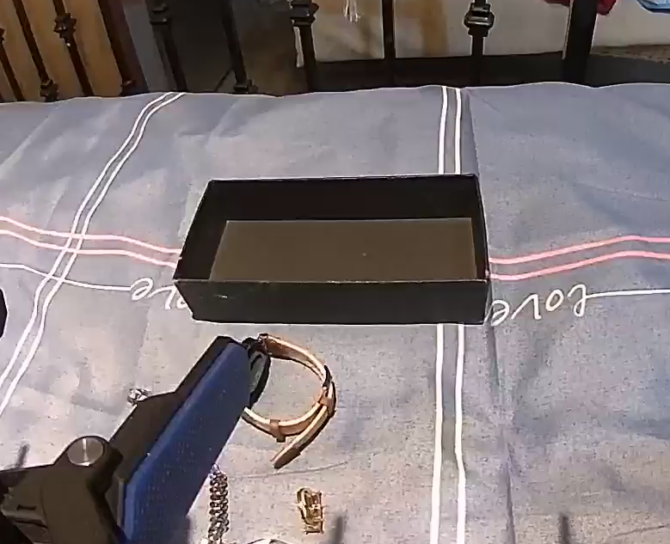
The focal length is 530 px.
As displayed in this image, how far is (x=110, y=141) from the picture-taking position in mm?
494

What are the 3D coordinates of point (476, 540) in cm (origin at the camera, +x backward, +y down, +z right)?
(-23.8, 13.9, 6.3)

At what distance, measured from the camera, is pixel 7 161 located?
496mm

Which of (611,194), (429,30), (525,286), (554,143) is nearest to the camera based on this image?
(525,286)

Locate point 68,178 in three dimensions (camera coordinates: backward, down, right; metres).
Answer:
(-0.467, -0.078, -0.266)

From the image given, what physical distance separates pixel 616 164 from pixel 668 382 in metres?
0.195

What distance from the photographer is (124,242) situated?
0.409 m

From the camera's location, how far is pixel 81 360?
345mm

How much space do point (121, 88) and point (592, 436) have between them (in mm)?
845

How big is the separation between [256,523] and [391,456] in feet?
0.276

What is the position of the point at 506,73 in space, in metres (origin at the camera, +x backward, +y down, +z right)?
(-1.140, -0.469, 0.397)

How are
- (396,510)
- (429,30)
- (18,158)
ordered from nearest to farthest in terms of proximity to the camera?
(396,510) → (18,158) → (429,30)

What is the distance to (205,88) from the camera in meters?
1.398

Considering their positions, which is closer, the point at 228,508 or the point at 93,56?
the point at 228,508

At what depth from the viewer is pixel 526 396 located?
11.16 inches

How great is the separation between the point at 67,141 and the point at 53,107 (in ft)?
0.360

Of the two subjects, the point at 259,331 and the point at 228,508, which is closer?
the point at 228,508

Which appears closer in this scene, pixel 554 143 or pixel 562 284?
pixel 562 284

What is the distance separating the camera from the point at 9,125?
1.829 feet

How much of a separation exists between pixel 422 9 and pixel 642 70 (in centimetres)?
68.9

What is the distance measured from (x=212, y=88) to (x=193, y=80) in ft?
0.328

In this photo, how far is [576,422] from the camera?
26.4 cm

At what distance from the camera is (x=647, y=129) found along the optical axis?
1.272 feet
